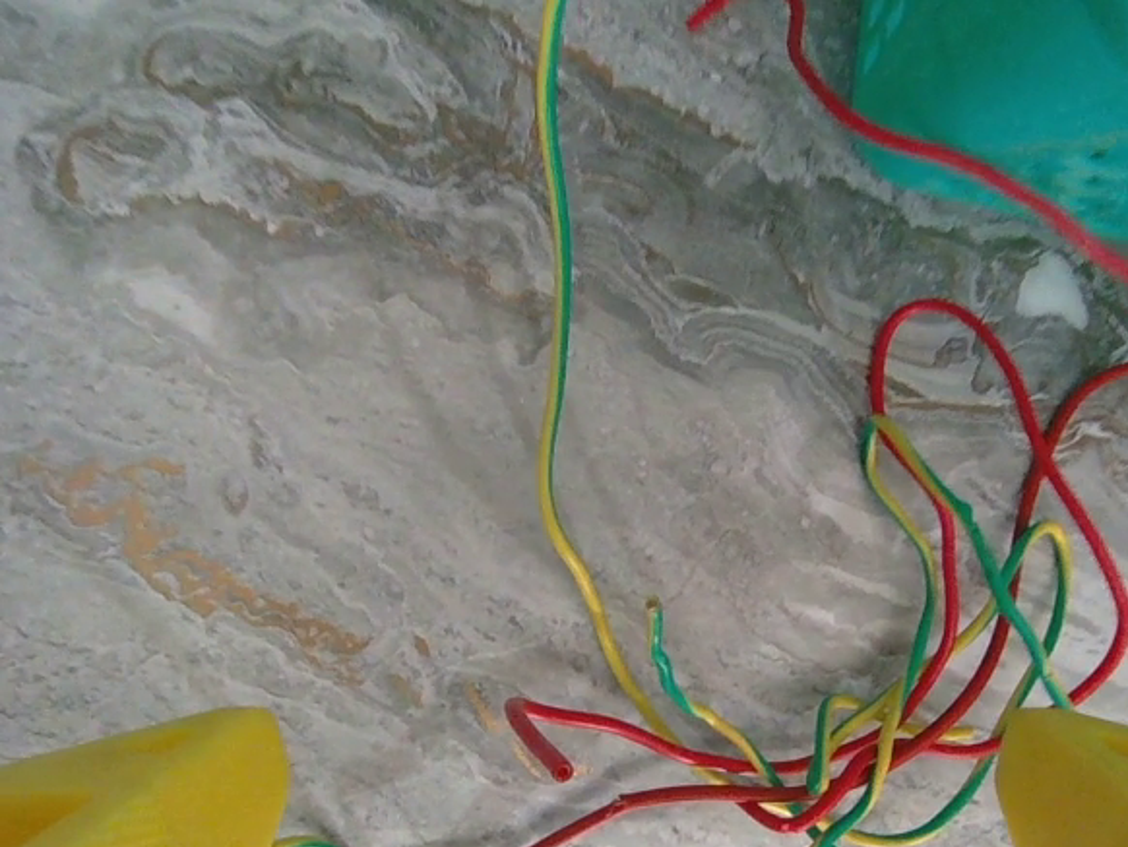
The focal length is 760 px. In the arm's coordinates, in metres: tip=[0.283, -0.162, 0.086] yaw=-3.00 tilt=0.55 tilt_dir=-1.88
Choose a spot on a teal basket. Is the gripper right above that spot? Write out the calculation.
Teal basket: at (1004, 72)
Where the gripper would land: (553, 645)
Offset right in the image ≈ 0.058 m
Offset up in the image ≈ 0.095 m
Image right, in the arm's axes = (cos(yaw), sin(yaw)) = (cos(-3.00), sin(-3.00)) = (-0.990, -0.141)
Image up, in the arm's axes = (-sin(yaw), cos(yaw)) = (0.141, -0.990)
Move = offset right * image right + offset up * image up = 0.058 * (-0.990, -0.141) + 0.095 * (0.141, -0.990) = (-0.044, -0.102) m
Goal = tip + move = (0.283, -0.162) + (-0.044, -0.102) = (0.239, -0.264) m
Distance to move = sqrt((-0.044)^2 + (-0.102)^2) = 0.111 m
Lined up (within 0.02 m)? 0.111 >= 0.02, so no
